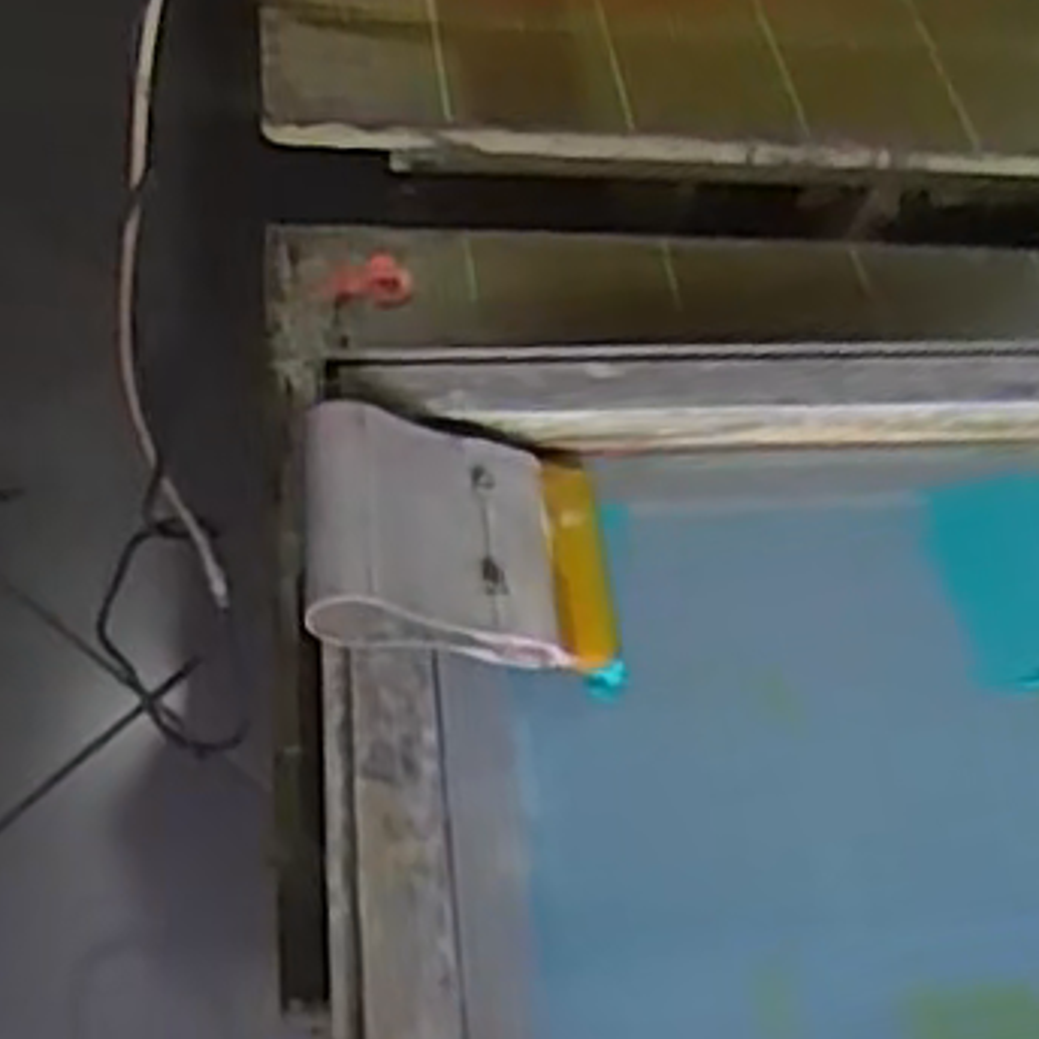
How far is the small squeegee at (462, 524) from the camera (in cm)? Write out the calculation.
Opposite edges: (303, 552), (606, 552)
True size ≈ 12.1 cm
Apparent size = 606 − 303 = 303 px
Focal length ≈ 1750 px
Distance from the camera = focal length × true size ÷ apparent size = 1750 × 12.1 ÷ 303 = 69.9 cm
